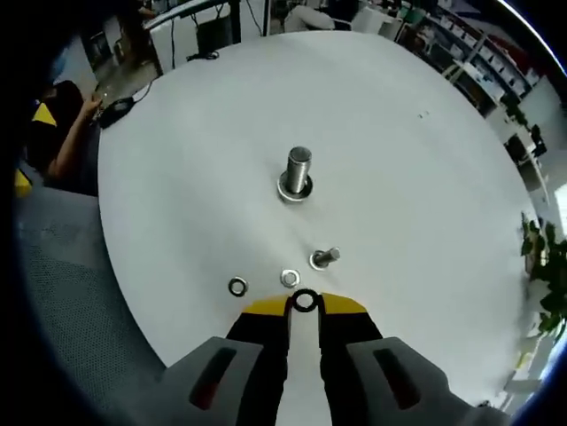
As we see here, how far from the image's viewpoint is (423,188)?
0.755 ft

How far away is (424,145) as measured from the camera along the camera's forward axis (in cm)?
26.5

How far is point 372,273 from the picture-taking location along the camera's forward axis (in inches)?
7.21

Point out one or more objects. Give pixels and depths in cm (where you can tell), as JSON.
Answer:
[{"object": "large threaded stud", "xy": [297, 172], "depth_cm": 15.3}, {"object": "silver washer", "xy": [290, 279], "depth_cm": 17.4}, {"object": "smaller stud", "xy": [324, 258]}, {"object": "round white table", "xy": [195, 169], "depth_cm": 20.1}, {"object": "person", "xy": [58, 133]}, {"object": "dark washer", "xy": [237, 287], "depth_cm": 16.5}]

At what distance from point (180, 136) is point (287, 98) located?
0.570 feet

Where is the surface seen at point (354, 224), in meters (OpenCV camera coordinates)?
(0.062, 0.015, 0.199)

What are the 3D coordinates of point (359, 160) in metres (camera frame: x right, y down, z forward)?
(0.080, -0.067, 0.230)

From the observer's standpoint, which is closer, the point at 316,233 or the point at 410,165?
the point at 316,233

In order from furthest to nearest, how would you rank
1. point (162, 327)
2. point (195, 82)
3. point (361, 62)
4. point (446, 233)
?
1. point (361, 62)
2. point (195, 82)
3. point (446, 233)
4. point (162, 327)

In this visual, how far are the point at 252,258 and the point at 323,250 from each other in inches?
2.85

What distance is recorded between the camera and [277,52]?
0.325 metres

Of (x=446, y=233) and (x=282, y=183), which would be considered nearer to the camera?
(x=282, y=183)

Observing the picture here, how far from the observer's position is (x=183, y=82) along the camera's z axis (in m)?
0.266

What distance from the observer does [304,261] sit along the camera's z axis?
0.181m

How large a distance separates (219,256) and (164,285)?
3.01 inches

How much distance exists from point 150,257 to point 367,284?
9.61 inches

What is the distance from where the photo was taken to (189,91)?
10.00 inches

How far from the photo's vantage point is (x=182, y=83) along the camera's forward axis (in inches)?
10.42
